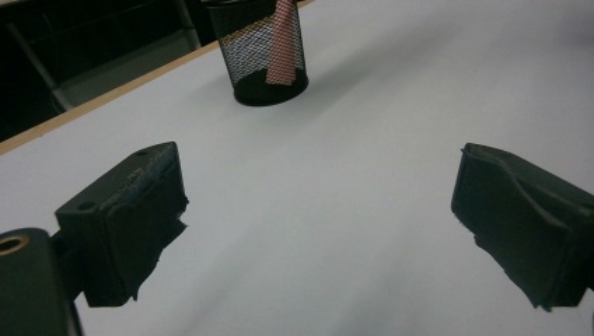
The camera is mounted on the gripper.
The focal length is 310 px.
- camera proximity the spot at pixel (514,221) vs the cup at (245,48): the spot at pixel (514,221)
- farther from viewpoint the brush handle at (282,42) vs the spot at pixel (80,45): the spot at pixel (80,45)
- farther from viewpoint the spot at pixel (465,62) vs the spot at pixel (440,21): the spot at pixel (440,21)
- the spot at pixel (482,32) vs the spot at pixel (76,58) farther: the spot at pixel (76,58)
